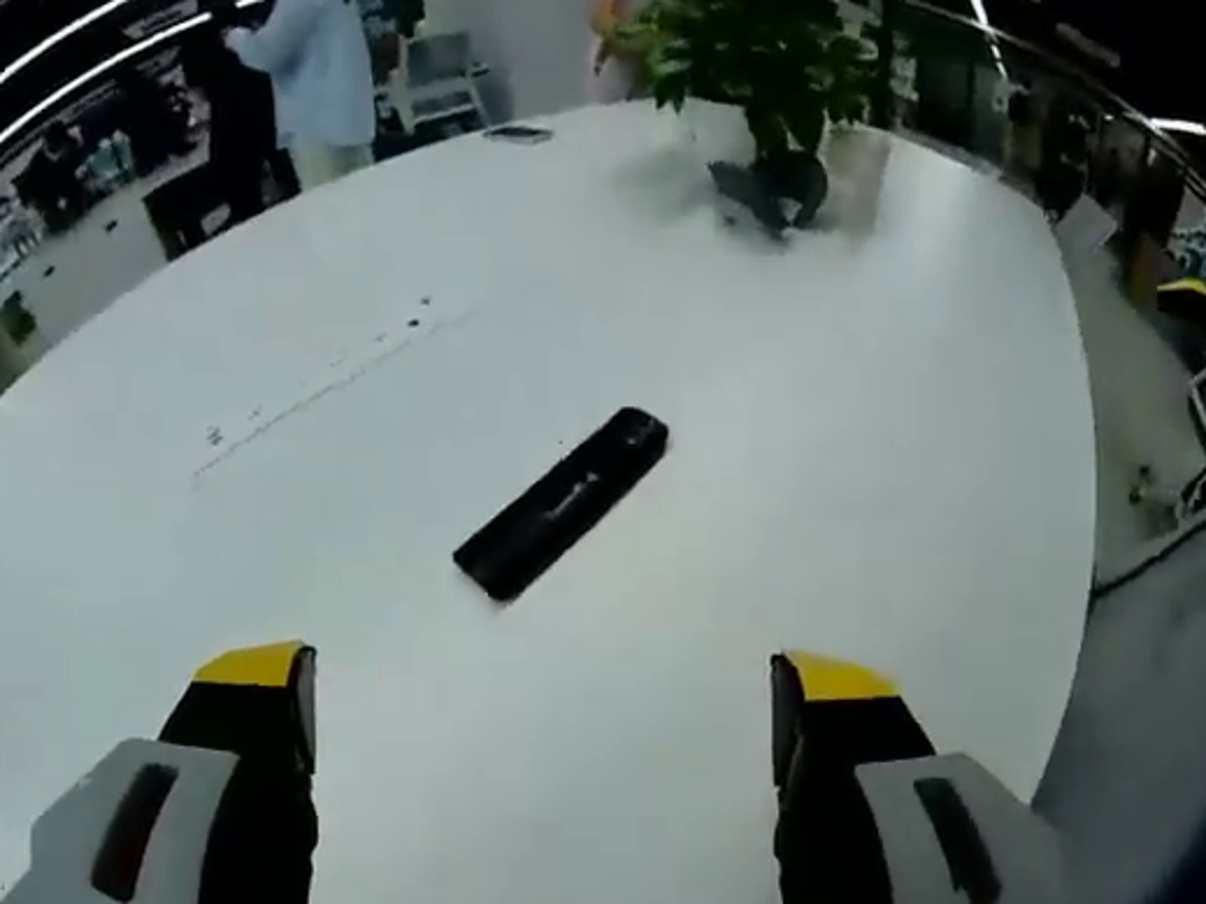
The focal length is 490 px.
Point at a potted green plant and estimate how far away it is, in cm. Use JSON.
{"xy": [770, 68], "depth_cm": 44.2}
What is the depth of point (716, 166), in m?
0.483
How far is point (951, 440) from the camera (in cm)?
28.9
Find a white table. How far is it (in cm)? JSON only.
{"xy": [853, 463], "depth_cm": 28.5}
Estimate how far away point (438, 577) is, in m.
0.254
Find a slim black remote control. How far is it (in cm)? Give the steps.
Pixel: (563, 500)
Edges: (544, 477), (591, 529)
Apparent size = √((591 - 544)² + (529 - 477)²) = 70 px
Physical size ≈ 4.0 cm
Distance = focal length · physical size / apparent size = 490 · 4.0 / 70 = 28.0 cm
